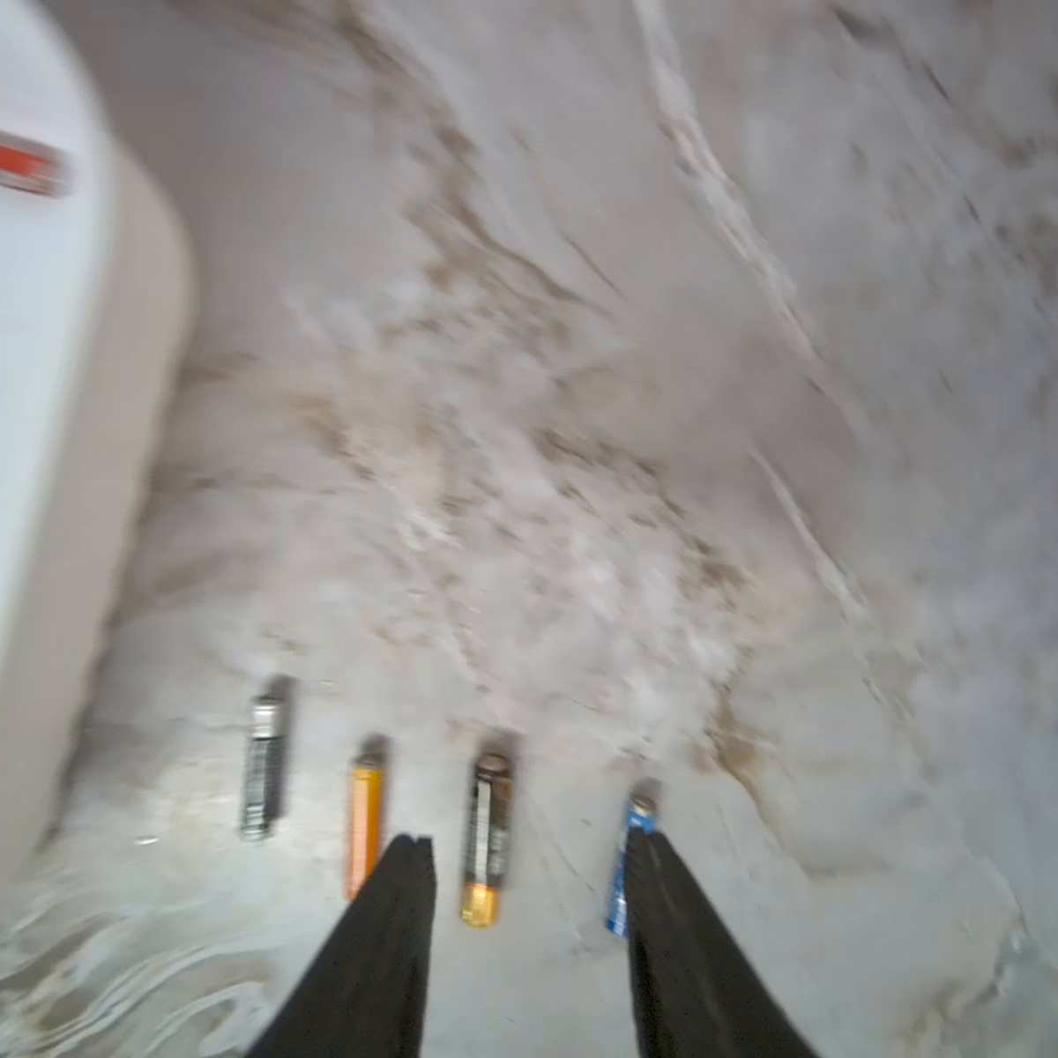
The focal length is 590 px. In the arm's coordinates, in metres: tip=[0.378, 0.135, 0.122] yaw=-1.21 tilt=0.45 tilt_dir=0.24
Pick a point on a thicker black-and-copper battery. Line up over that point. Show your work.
Thicker black-and-copper battery: pixel (493, 773)
Spot straight below the gripper: (517, 679)
Offset right in the image ≈ -0.008 m
Offset up in the image ≈ -0.027 m
Image right, in the arm's axes = (cos(yaw), sin(yaw)) = (cos(-1.21), sin(-1.21)) = (0.353, -0.936)
Image up, in the arm's axes = (-sin(yaw), cos(yaw)) = (0.936, 0.353)
Move = offset right * image right + offset up * image up = -0.008 * (0.353, -0.936) + (-0.027) * (0.936, 0.353) = (-0.028, -0.002) m
Goal = tip + move = (0.378, 0.135) + (-0.028, -0.002) = (0.350, 0.133) m
Distance to move = sqrt((-0.028)^2 + (-0.002)^2) = 0.028 m
Lined up before the move (within 0.02 m)? 0.028 >= 0.02, so no
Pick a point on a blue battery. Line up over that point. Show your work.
Blue battery: pixel (640, 809)
Spot straight below the gripper: (517, 679)
Offset right in the image ≈ 0.043 m
Offset up in the image ≈ -0.044 m
Image right, in the arm's axes = (cos(yaw), sin(yaw)) = (cos(-1.21), sin(-1.21)) = (0.353, -0.936)
Image up, in the arm's axes = (-sin(yaw), cos(yaw)) = (0.936, 0.353)
Move = offset right * image right + offset up * image up = 0.043 * (0.353, -0.936) + (-0.044) * (0.936, 0.353) = (-0.026, -0.056) m
Goal = tip + move = (0.378, 0.135) + (-0.026, -0.056) = (0.352, 0.079) m
Distance to move = sqrt((-0.026)^2 + (-0.056)^2) = 0.062 m
Lined up before the move (within 0.02 m)? 0.062 >= 0.02, so no
